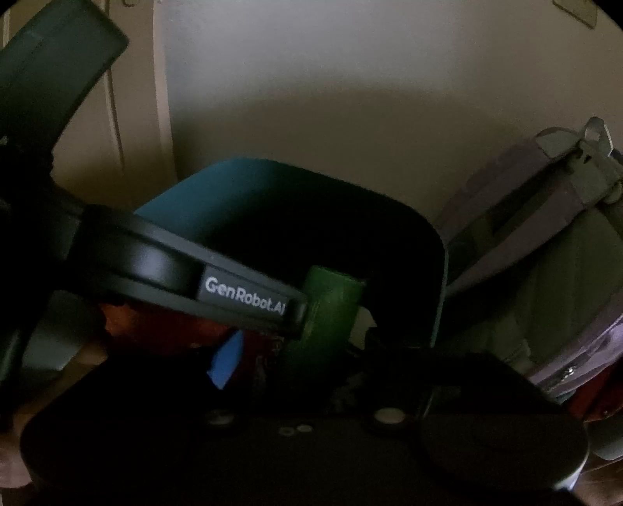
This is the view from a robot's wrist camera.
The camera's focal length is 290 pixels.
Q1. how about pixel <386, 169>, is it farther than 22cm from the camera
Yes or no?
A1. yes

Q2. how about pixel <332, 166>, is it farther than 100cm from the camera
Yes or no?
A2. no

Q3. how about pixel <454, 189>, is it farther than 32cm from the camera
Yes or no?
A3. yes

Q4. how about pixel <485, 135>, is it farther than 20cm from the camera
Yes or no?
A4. yes

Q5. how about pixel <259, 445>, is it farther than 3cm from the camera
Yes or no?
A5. yes

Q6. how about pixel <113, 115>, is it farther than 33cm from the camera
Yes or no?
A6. yes

